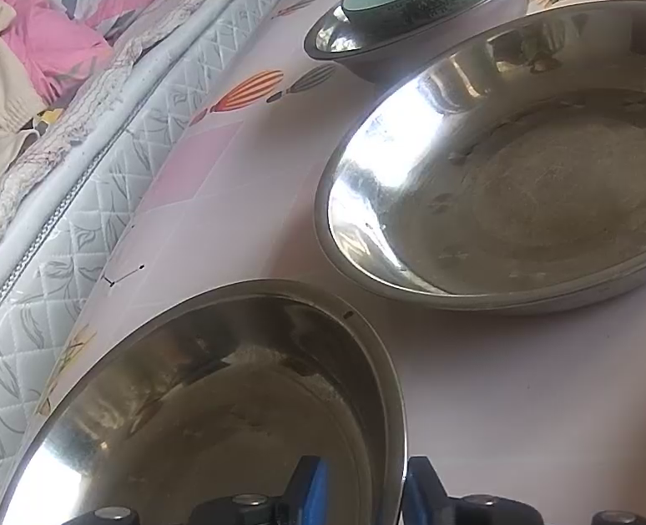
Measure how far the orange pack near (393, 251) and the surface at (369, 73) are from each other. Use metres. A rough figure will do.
No orange pack in view, so I can't say.

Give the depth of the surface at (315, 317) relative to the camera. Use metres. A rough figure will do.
It's 0.20 m away.

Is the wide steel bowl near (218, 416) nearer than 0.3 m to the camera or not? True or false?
true

